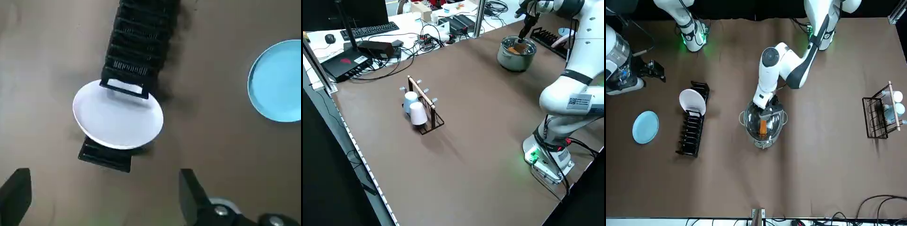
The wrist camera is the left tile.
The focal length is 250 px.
**Question:** Is the gripper more to the left than the black dish rack @ 142,22 is?
**Answer:** yes

**Question:** In the image, to point at the black dish rack @ 142,22, up or down for the end effector? Reply in plain English.
**Answer:** In the wrist camera image, pointing straight at the black dish rack @ 142,22 requires the gripper to move up.

**Question:** Which way, and how far, should the hand shift sideways to be centered on the white plate @ 118,116? Report lengths in mm. Reply in plain English.
**Answer:** With respect to the gripper tips, the lateral displacement of the white plate @ 118,116 is 3 millimetres to the right.

**Question:** How far forward is the white plate @ 118,116, measured from the fingertips along where the gripper points? Report lengths in mm. Reply in plain English.
**Answer:** The axial distance from the jaws to the white plate @ 118,116 is 370 millimetres.

